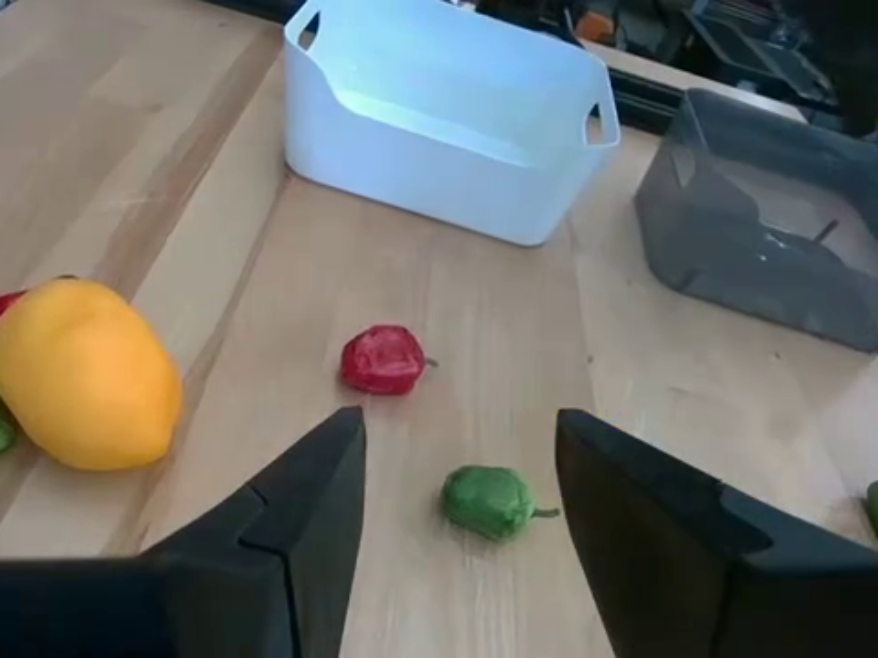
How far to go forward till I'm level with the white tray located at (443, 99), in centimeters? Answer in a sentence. Depth-wise, along the approach, the white tray located at (443, 99) lies in front of the fingers by 37.7 centimeters.
